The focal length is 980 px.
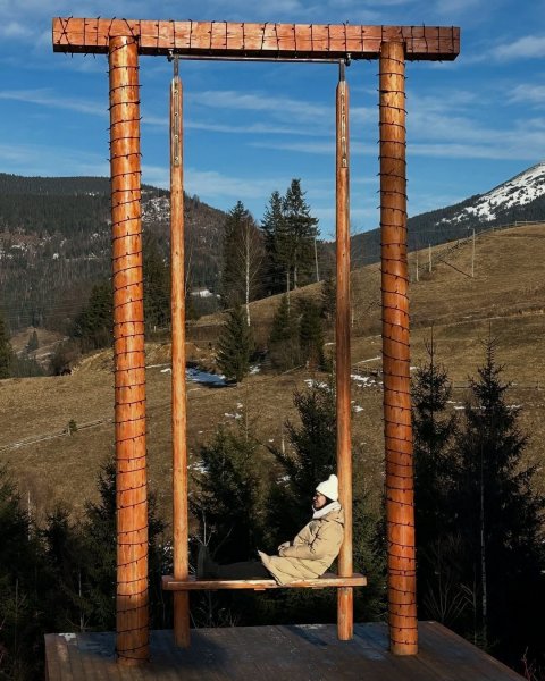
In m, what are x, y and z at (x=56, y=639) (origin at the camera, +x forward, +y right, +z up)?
(8.02, -1.77, -2.45)

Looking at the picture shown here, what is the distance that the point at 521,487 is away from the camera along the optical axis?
31.7 metres

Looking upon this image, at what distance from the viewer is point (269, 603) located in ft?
67.3

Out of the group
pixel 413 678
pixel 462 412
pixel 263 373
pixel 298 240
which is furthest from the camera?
pixel 298 240

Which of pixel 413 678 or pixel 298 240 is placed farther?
pixel 298 240

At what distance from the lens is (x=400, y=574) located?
7.95 m

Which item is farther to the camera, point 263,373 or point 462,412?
point 263,373

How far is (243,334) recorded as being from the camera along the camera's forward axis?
4975 centimetres

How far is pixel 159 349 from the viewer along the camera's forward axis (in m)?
56.8

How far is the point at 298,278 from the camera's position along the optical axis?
238ft

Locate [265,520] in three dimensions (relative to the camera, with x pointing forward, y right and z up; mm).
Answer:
(26062, -197, -4796)

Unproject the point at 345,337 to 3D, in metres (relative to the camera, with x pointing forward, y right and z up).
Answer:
(8.05, 0.60, 0.02)

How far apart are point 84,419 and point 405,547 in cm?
4124

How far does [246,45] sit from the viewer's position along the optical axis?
802cm

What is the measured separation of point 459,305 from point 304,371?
14954 mm

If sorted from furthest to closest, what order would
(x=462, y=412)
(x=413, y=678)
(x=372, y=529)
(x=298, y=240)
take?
(x=298, y=240), (x=462, y=412), (x=372, y=529), (x=413, y=678)

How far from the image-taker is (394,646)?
7.77 m

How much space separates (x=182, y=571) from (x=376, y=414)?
111 ft

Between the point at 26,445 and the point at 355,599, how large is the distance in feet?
91.1

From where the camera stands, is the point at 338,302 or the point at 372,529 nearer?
the point at 338,302

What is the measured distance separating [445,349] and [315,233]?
1948cm

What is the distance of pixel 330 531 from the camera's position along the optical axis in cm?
763

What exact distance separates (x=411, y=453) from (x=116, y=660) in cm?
285
